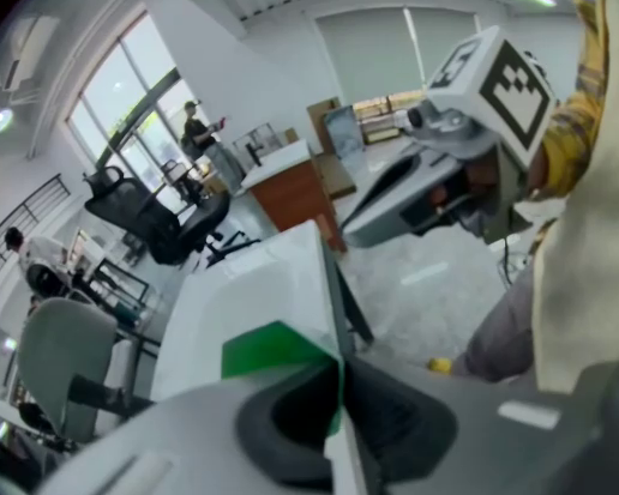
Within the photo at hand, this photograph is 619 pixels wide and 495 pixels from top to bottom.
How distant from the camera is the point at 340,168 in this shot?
8.298 ft

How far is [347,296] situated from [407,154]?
0.475m

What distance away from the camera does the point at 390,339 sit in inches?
31.77

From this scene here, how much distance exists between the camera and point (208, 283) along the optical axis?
0.422 meters

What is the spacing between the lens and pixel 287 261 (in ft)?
1.100

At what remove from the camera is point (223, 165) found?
269.7 cm

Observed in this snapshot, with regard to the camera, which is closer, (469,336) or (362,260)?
(469,336)

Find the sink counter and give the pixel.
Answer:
[253,300]

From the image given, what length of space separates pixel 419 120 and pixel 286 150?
4.377ft

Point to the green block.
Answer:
[272, 352]

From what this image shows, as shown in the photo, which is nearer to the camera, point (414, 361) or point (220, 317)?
point (220, 317)

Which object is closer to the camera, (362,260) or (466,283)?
(466,283)

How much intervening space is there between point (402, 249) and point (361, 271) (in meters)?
0.338

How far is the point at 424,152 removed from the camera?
121 mm

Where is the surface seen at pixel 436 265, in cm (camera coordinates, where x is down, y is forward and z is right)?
(10.4, 97.7, 80.3)

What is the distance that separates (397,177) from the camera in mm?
149

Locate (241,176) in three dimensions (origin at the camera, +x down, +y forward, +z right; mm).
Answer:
(-1220, 3017, -1178)

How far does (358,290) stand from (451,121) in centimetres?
110.4

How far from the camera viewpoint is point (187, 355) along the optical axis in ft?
0.959
